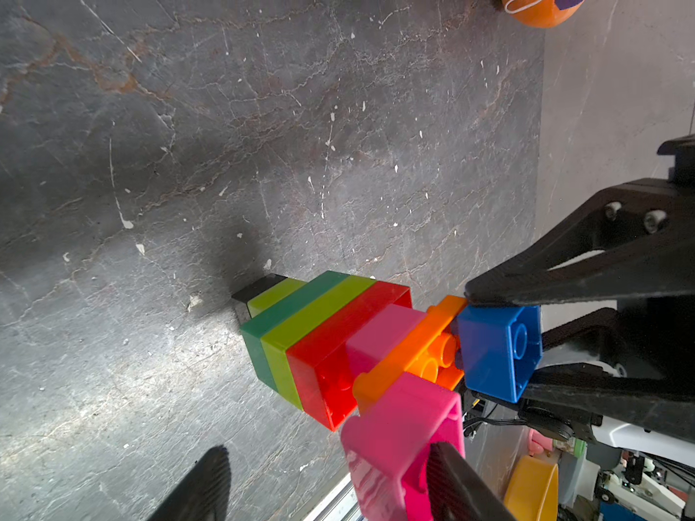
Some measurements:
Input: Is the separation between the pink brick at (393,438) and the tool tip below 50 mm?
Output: yes
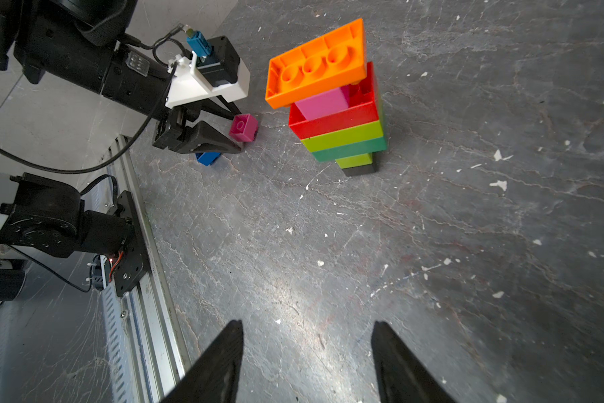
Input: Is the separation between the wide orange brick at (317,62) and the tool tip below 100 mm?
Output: no
